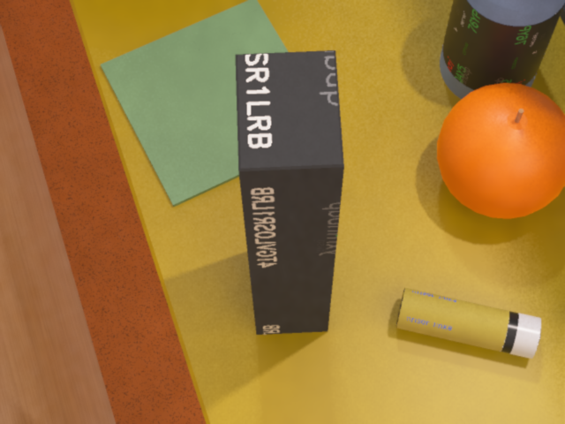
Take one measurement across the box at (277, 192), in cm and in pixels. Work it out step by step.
True span ≈ 3.7 cm
Edges: (241, 194), (341, 190)
Span in pixels = sqrt((341 - 241)^2 + (194 - 190)^2) = 100 px
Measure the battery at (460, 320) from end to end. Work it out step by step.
True span ≈ 7.0 cm
Edges: (400, 307), (540, 339)
Span in pixels = sqrt((540 - 400)^2 + (339 - 307)^2) = 144 px
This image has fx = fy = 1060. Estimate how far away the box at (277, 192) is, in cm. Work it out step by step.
Depth = focal length * true span / span in pixels = 1060 * 3.7 / 100 = 39.2 cm
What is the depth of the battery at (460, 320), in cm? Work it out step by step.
Depth = focal length * true span / span in pixels = 1060 * 7.0 / 144 = 51.5 cm
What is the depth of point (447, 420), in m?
0.529
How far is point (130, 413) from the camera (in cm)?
130.2
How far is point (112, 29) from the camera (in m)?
0.624
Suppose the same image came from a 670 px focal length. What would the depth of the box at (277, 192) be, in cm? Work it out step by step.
Depth = focal length * true span / span in pixels = 670 * 3.7 / 100 = 24.8 cm
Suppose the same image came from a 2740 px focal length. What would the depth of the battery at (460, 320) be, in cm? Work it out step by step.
Depth = focal length * true span / span in pixels = 2740 * 7.0 / 144 = 133.2 cm
